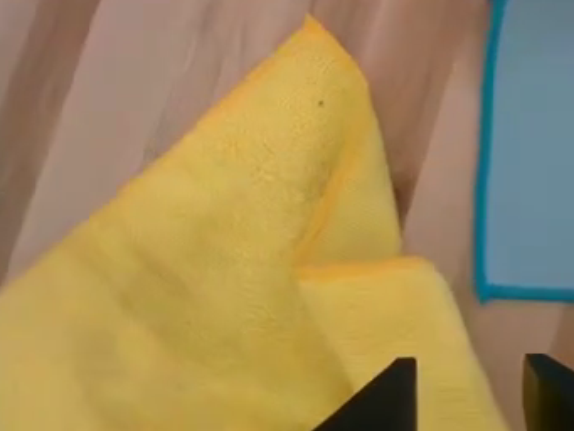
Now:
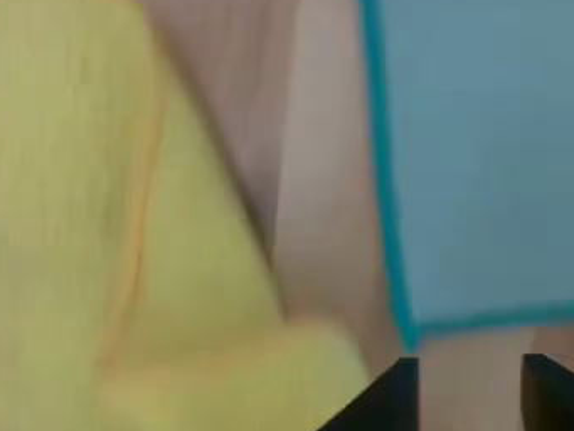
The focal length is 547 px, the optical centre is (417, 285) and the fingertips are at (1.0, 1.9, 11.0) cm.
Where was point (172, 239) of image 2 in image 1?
[352, 199]
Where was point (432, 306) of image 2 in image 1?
[498, 276]
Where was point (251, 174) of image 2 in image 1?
[400, 175]
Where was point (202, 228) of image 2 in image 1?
[371, 195]
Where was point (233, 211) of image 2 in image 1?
[388, 190]
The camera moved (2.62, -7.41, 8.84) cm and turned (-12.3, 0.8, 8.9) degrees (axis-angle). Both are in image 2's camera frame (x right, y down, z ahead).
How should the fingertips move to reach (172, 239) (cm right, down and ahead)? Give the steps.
In image 1: (352, 199)
Lens distortion: small
Corrected for the turn = (352, 199) rotated by (12.3, -0.8, -8.9) degrees = (318, 85)
Disparity in y = 85 - 239 = -154 px
Pixels from centre = 85 - 285 = -200 px
Depth = (focal length × move down - pixels from centre × move ahead) / disparity = (547 × (-7.41) - (-200) × 8.84) / (-154) = (-4053.27 - (-1768)) / (-154) = -2285.27 / (-154) = 14.8 cm
Right of the camera = (x - centre x) × depth / focal length = (172 - 417) × 14.8 / 547 = -6.6 cm
Down from the camera = (y - centre y) × depth / focal length = (239 - 285) × 14.8 / 547 = -1.2 cm
Offset = (right, down, depth) - fingertips = (-6.6, -1.2, 14.8) - (1.0, 1.9, 11.0) = (-7.6, -3.1, 3.8) cm
Between the fingers? no
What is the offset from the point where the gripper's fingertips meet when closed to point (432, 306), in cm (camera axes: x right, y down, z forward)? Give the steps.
In image 1: (498, 276)
Lens distortion: small
Corrected for the turn = (498, 276) rotated by (12.3, -0.8, -8.9) degrees = (481, 145)
Disparity in y = 145 - 306 = -161 px
Pixels from centre = 145 - 285 = -140 px
Depth = (focal length × move down - pixels from centre × move ahead) / disparity = (547 × (-7.41) - (-140) × 8.84) / (-161) = (-4053.27 - (-1237.6)) / (-161) = -2815.67 / (-161) = 17.5 cm
Right of the camera = (x - centre x) × depth / focal length = (432 - 417) × 17.5 / 547 = 0.5 cm
Down from the camera = (y - centre y) × depth / focal length = (306 - 285) × 17.5 / 547 = 0.7 cm
Offset = (right, down, depth) - fingertips = (0.5, 0.7, 17.5) - (1.0, 1.9, 11.0) = (-0.5, -1.2, 6.5) cm
Between the fingers? no
